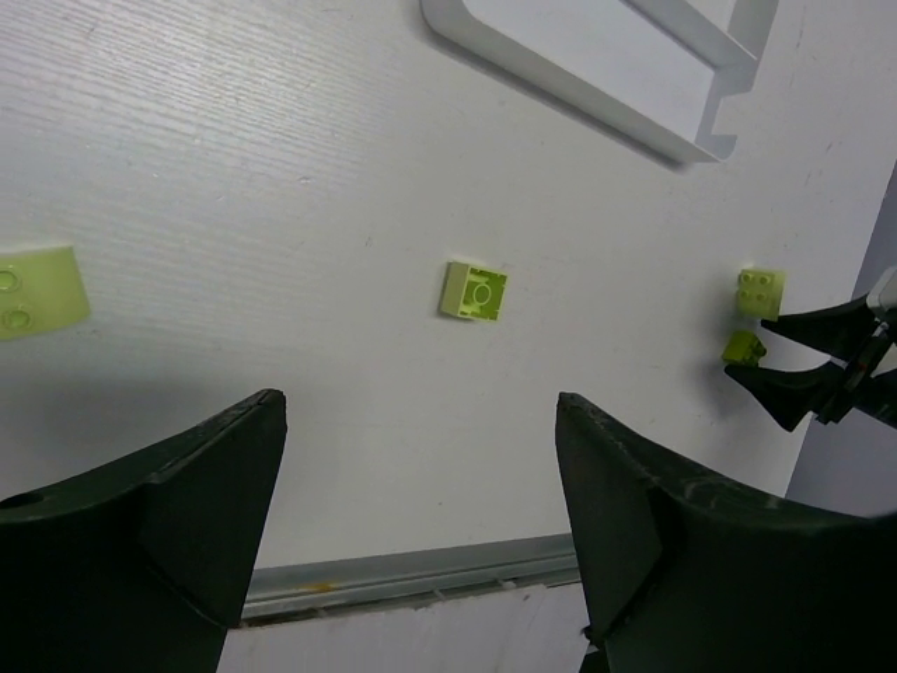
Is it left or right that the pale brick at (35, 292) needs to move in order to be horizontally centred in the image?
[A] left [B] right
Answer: [B] right
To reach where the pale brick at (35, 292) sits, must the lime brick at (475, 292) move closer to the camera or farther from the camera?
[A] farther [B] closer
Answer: [B] closer
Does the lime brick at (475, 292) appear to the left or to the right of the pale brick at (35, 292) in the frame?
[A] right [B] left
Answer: [A] right
